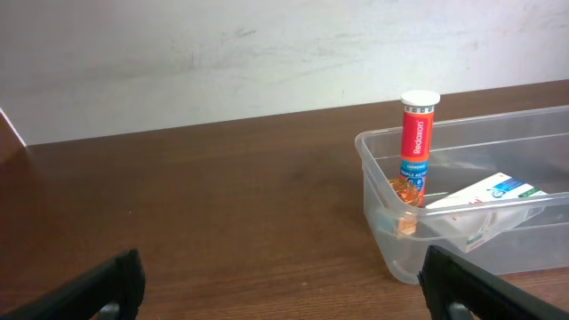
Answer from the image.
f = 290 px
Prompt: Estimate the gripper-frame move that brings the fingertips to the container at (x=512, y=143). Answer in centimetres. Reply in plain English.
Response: In the end effector's frame, the offset from the fingertips to the container at (x=512, y=143) is 26.2 centimetres to the right, 5.5 centimetres down and 23.4 centimetres forward.

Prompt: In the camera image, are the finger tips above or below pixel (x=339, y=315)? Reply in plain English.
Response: In the camera image, the finger tips are above pixel (x=339, y=315).

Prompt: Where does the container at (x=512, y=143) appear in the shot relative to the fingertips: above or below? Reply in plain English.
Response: In the shot, the container at (x=512, y=143) is above the fingertips.

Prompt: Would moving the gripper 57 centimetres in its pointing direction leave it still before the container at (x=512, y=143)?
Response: No

